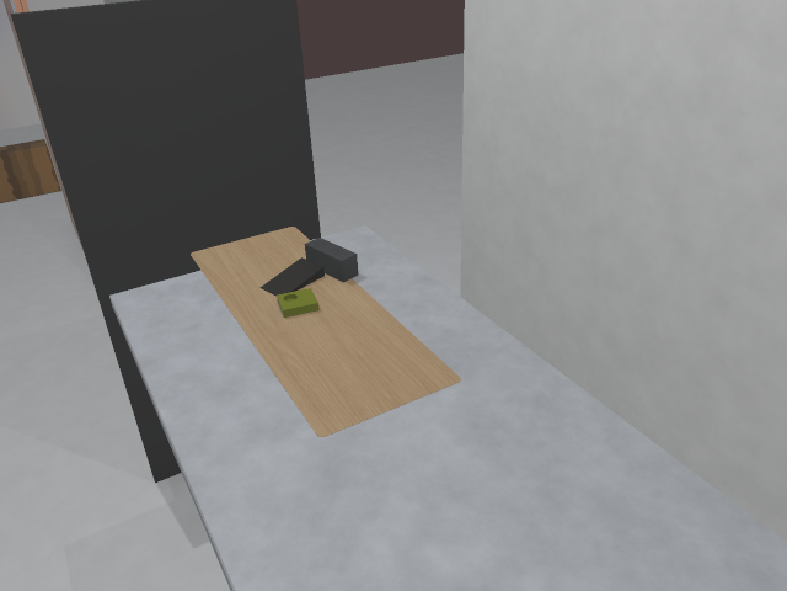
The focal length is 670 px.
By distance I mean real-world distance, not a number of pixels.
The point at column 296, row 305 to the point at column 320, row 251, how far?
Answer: 14.9 cm
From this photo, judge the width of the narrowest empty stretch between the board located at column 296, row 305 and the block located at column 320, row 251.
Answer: 6.7 cm
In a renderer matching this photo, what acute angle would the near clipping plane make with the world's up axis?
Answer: 31°
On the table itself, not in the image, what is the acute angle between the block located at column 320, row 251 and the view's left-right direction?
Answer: 45°
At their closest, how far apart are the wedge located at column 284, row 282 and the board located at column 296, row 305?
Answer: 1.0 cm
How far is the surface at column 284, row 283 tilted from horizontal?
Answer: 10°
